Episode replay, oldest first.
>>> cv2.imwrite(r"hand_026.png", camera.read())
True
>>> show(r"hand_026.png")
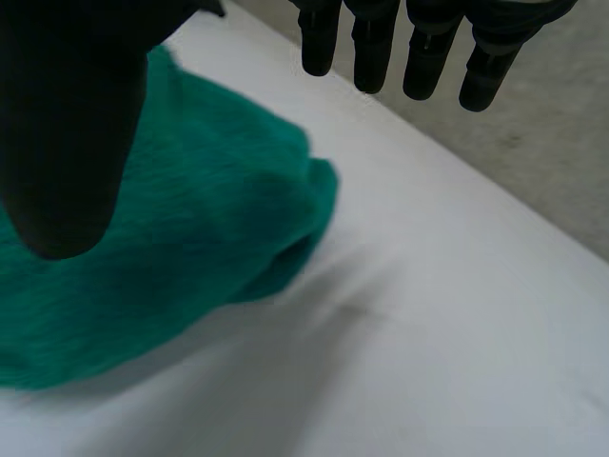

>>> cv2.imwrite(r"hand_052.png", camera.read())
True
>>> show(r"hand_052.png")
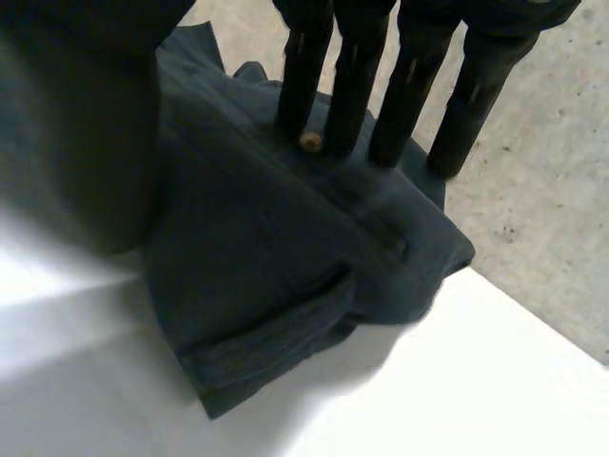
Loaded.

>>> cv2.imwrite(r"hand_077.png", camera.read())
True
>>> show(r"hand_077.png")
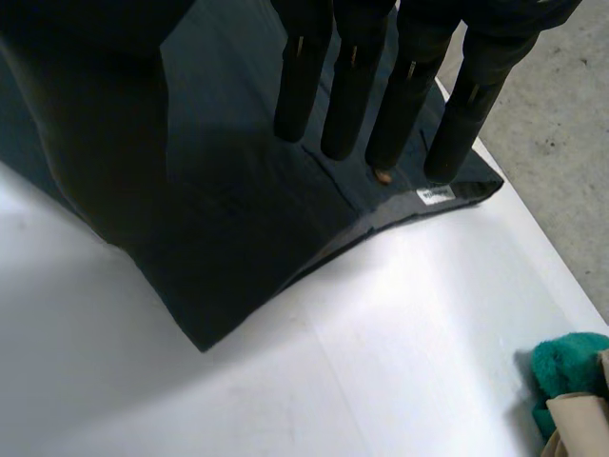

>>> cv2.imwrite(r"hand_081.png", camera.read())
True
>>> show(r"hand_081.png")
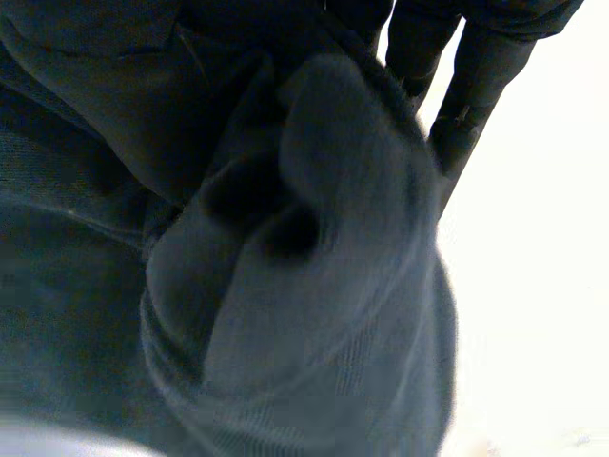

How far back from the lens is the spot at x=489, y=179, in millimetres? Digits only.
519
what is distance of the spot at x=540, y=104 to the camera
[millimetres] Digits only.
526
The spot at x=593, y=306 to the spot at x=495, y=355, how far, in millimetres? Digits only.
133
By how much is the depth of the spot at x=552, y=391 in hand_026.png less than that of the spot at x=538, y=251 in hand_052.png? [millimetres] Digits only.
240
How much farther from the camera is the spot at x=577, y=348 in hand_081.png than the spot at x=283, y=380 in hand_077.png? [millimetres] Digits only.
302
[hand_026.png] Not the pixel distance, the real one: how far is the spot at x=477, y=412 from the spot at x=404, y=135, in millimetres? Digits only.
484
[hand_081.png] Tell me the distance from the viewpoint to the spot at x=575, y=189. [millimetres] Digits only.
493
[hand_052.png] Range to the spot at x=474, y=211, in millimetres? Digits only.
557
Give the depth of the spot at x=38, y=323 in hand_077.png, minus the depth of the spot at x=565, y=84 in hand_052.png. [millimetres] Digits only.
-386
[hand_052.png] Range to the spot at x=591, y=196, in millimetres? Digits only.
490
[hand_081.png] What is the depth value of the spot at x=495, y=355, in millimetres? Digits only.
471
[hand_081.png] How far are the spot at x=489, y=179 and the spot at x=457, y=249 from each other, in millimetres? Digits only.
109
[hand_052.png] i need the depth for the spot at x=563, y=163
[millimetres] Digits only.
501
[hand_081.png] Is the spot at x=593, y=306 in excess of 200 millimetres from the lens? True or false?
True
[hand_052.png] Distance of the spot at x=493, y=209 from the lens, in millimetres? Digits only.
545
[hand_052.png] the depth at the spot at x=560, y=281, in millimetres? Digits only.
512
